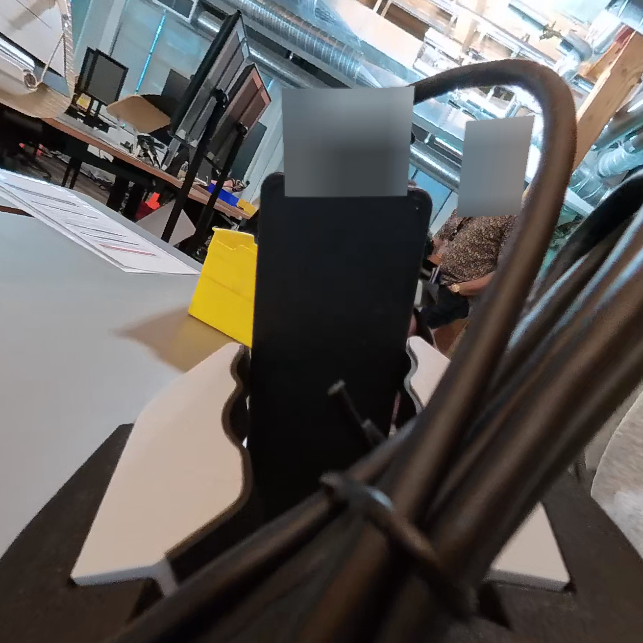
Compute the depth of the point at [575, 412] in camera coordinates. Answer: roughly 0.049 meters
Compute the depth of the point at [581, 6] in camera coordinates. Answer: roughly 2.355 meters
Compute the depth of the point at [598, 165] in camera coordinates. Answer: roughly 3.677 meters
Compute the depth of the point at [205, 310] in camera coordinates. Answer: roughly 0.468 meters
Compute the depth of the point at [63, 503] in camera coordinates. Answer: roughly 0.069 meters
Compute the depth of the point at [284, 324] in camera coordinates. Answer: roughly 0.117 meters
